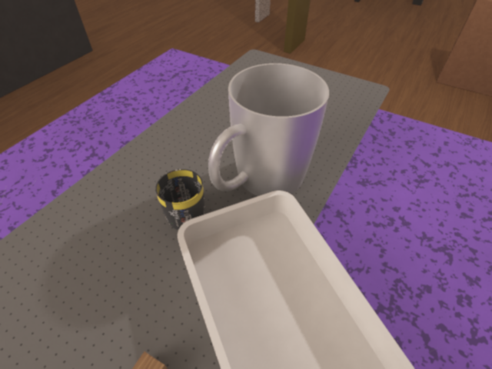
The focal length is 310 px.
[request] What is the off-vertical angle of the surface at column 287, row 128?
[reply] Approx. 0°.
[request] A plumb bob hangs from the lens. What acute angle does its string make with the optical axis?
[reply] Approx. 42°.
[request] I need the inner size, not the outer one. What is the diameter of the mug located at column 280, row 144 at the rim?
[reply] Approx. 8.5cm.
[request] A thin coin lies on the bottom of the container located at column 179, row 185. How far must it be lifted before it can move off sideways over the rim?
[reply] Approx. 3.8cm.
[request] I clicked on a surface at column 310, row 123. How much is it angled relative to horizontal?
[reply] Approx. 89°.
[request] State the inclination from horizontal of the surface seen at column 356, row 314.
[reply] Approx. 90°.
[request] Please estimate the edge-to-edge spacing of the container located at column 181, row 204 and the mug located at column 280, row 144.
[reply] Approx. 0.8cm.
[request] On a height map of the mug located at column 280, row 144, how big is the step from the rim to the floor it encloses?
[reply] Approx. 10.7cm.
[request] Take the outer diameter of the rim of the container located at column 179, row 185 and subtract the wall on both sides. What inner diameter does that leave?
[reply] Approx. 4.0cm.
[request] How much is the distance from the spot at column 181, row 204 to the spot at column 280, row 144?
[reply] Approx. 10.1cm.
